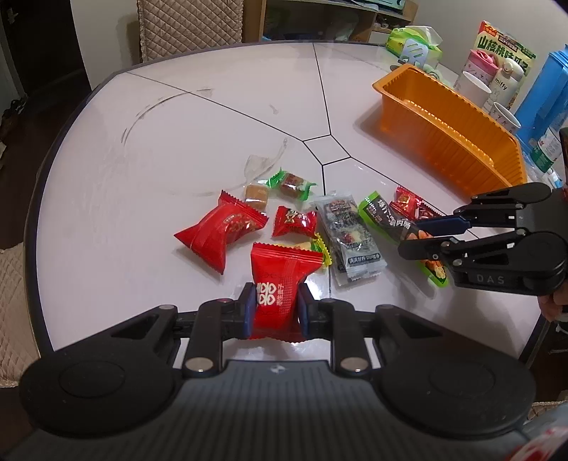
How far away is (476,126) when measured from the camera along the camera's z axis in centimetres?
37.0

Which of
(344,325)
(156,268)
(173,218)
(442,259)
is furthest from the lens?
(173,218)

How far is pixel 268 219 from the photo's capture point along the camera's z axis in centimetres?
25.3

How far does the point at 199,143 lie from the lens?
300 millimetres

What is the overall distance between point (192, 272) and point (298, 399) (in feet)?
0.609

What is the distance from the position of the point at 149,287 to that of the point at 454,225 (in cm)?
27.0

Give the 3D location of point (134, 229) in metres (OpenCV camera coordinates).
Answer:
(-0.138, 0.005, 0.232)

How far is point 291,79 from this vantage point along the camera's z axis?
0.411m

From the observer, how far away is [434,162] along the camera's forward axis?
0.330m

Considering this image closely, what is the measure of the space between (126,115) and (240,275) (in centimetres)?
30.0

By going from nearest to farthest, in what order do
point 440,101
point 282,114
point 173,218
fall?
point 173,218
point 282,114
point 440,101

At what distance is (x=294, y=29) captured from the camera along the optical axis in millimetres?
1182

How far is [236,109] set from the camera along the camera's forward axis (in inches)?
13.55

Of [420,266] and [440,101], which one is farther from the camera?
[440,101]

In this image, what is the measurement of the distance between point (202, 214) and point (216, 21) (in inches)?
40.22

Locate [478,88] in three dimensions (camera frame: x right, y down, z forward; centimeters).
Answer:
(44.2, -29.8, 39.5)

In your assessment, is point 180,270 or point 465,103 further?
point 465,103

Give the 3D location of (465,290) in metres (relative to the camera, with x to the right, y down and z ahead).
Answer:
(0.210, 0.074, 0.234)

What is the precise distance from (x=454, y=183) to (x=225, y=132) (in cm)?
33.0

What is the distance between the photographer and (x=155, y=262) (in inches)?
8.55

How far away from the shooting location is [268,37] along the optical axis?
1114mm

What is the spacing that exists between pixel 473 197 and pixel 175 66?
51.5 centimetres
